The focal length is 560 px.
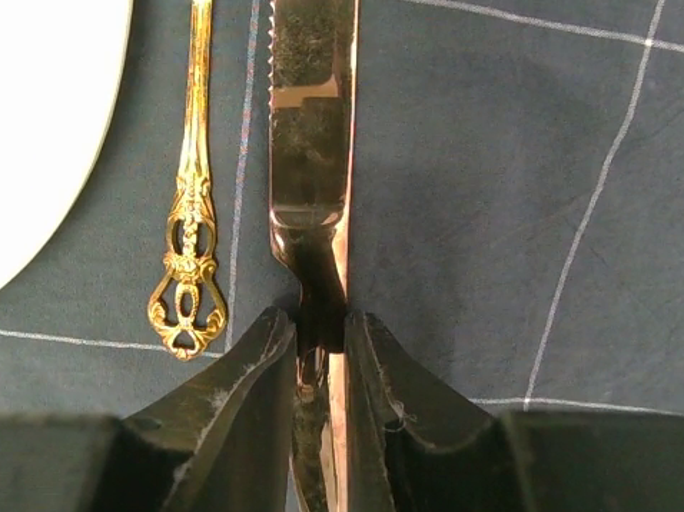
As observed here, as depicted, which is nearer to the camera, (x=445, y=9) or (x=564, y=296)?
(x=445, y=9)

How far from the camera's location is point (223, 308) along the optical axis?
0.485ft

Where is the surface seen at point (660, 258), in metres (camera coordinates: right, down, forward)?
(0.082, 0.001, 0.146)

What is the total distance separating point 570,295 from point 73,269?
130mm

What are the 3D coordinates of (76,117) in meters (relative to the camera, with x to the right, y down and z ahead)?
(-0.058, -0.030, 0.121)

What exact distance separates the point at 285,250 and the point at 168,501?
10.2cm

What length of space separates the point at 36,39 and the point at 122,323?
72 millimetres

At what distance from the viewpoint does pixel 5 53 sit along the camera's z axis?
11.7 cm

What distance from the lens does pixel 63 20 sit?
115 mm

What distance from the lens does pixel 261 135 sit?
13.2 centimetres

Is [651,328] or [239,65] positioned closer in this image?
[239,65]

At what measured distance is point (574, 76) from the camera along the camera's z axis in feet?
0.422

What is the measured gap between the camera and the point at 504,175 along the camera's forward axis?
0.448ft

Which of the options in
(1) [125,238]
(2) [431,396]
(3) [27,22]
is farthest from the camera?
(1) [125,238]

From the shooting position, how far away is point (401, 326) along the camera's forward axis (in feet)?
0.497

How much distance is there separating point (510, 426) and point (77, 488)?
0.95 inches

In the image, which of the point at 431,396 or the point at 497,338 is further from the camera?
the point at 497,338

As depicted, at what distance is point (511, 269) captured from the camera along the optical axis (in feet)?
0.480

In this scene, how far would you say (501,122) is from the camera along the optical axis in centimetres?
13.2

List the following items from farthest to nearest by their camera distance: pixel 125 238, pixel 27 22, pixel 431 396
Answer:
pixel 125 238 > pixel 27 22 > pixel 431 396

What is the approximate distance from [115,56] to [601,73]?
10.8 cm

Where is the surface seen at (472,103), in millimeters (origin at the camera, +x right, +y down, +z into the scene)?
(30, -35, 130)

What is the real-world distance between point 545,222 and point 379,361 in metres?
0.065
